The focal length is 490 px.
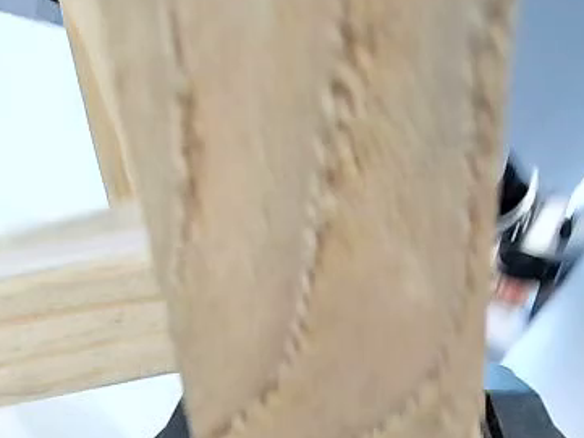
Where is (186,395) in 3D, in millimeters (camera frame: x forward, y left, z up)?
(55, 12, -20)

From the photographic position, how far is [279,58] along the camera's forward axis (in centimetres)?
5.1

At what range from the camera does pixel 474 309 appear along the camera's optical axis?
5.0 cm

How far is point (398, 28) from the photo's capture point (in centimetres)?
4.9

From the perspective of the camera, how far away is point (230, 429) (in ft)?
0.177

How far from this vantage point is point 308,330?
52 millimetres

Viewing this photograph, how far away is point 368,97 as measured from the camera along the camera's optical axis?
51mm

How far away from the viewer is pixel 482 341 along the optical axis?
5.0 cm

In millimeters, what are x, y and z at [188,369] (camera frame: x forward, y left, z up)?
(55, 12, -17)

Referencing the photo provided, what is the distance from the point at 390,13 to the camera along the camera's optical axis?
0.161 ft

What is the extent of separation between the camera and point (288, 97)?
5.2cm

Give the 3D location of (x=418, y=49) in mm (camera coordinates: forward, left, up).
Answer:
(49, -12, 16)
